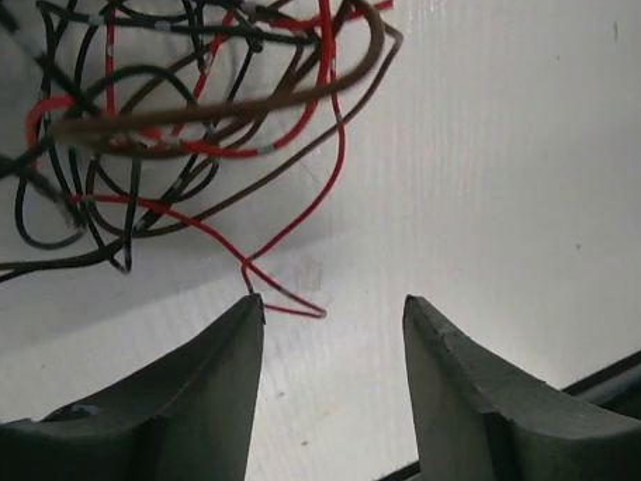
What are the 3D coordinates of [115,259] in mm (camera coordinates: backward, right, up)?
(-147, -54, -5)

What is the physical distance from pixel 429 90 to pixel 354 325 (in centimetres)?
8.2

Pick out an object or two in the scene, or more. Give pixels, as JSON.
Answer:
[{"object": "cables", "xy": [138, 68]}]

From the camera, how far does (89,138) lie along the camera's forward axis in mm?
132

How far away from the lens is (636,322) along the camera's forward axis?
0.27 metres

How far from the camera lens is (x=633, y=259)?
0.801ft

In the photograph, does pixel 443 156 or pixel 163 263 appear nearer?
pixel 163 263

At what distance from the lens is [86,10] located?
0.391 feet

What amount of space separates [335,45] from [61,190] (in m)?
0.08

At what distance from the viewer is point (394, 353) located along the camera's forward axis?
207 mm

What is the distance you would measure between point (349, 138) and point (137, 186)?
0.196ft

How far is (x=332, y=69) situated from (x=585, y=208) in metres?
0.13

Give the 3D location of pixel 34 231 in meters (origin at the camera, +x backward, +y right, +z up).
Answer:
(-0.136, -0.070, 0.002)

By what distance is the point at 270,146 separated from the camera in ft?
0.50

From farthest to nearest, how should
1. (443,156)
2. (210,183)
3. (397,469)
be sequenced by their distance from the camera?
(397,469) > (443,156) > (210,183)

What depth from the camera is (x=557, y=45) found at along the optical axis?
6.87 inches

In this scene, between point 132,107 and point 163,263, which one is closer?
point 132,107

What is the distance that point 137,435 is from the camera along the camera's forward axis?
0.06m
